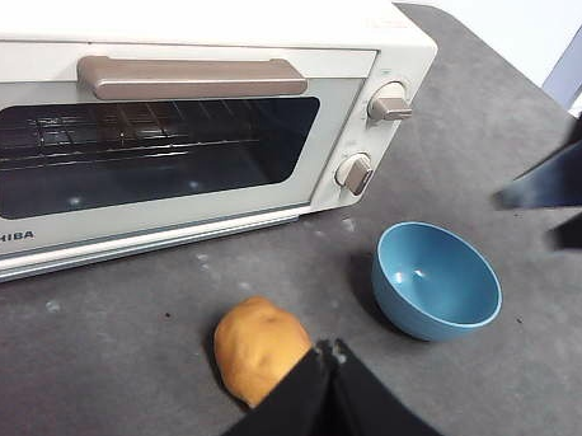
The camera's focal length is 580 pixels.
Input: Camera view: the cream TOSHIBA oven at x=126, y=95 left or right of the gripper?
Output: left
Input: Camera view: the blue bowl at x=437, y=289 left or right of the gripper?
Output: right
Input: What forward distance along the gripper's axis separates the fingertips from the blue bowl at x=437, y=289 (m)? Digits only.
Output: 0.40
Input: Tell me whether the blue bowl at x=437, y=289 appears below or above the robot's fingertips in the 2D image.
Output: above
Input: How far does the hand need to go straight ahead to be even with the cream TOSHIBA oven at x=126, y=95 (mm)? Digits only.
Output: 211
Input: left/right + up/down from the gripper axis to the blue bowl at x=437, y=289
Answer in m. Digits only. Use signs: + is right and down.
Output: (0.10, 0.17)
